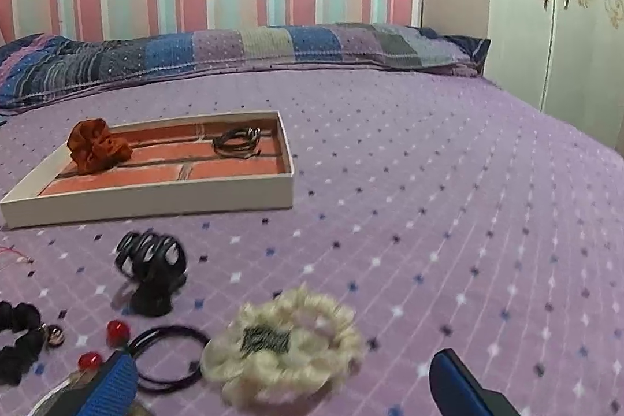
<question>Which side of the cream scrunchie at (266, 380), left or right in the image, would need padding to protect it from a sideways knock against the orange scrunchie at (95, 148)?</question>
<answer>left</answer>
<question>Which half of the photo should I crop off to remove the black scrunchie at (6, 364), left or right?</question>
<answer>left</answer>
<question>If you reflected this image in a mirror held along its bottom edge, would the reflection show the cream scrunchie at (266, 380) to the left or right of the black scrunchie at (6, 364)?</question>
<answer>right</answer>
